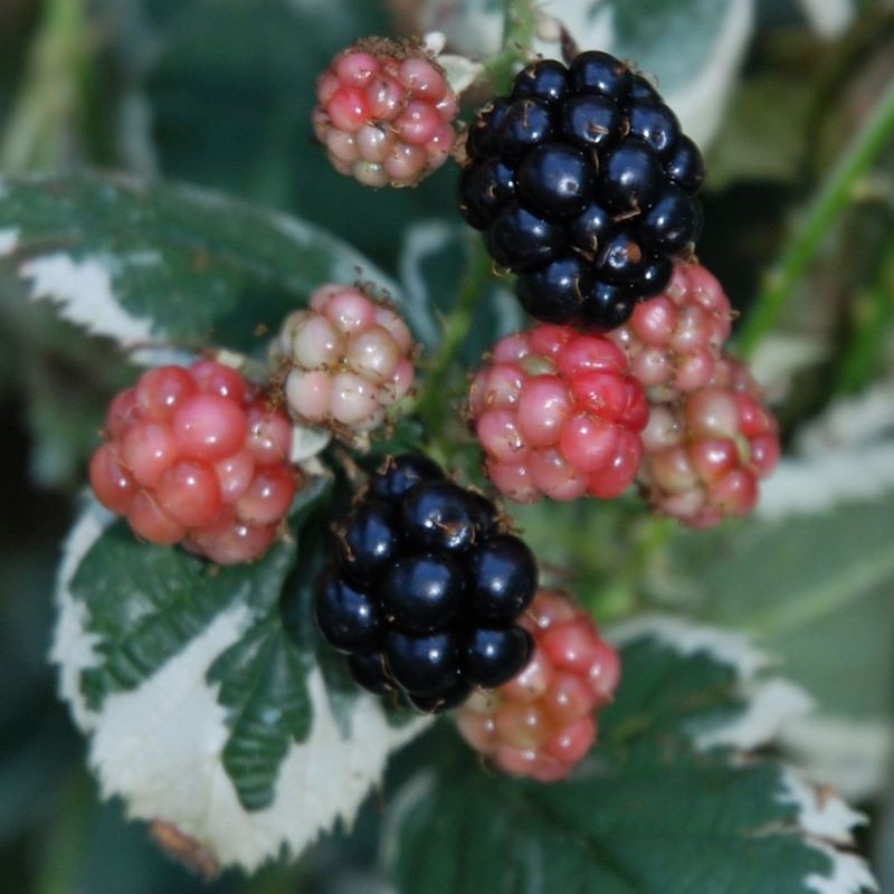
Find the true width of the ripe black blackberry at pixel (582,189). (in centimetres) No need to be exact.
2
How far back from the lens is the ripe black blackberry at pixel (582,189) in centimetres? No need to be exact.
14
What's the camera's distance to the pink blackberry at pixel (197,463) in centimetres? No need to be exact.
15
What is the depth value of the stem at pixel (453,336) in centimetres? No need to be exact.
16
